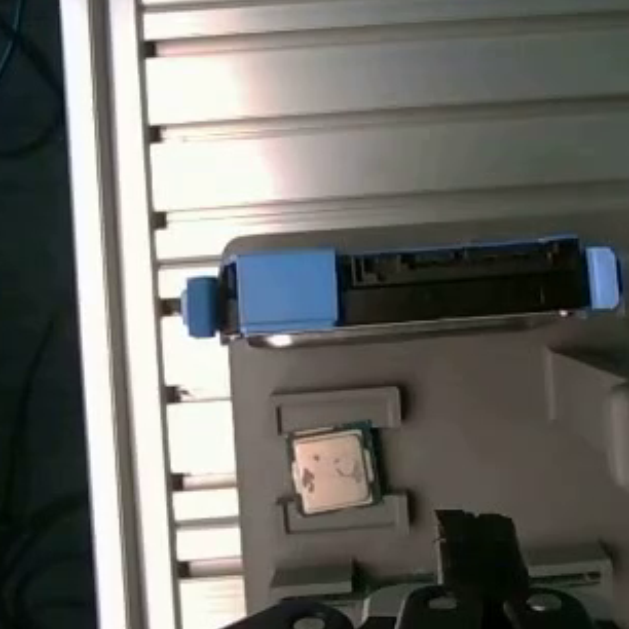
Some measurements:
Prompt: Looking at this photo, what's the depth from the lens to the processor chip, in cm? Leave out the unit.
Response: 35.0

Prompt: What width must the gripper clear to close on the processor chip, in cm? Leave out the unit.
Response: 3.5

